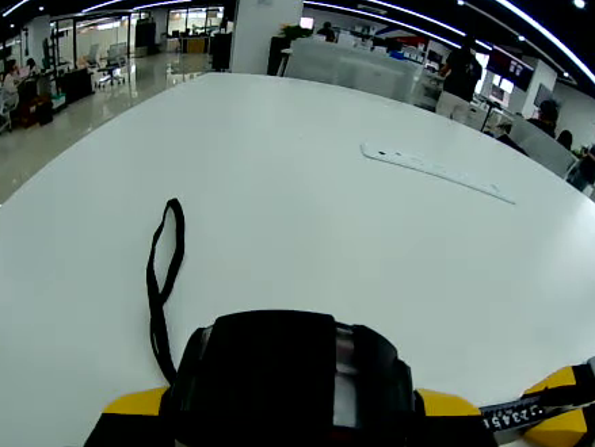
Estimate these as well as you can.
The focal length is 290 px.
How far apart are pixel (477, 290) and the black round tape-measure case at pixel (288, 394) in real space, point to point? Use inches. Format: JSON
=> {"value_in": 8.8}
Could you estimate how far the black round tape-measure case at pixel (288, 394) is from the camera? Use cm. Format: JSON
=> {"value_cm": 5.7}
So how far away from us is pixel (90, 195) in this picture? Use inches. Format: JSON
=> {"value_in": 9.4}
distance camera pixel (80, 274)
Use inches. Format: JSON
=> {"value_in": 6.5}
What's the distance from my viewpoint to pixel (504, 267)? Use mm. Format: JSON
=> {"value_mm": 244}
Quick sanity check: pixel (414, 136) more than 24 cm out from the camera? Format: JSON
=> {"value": true}
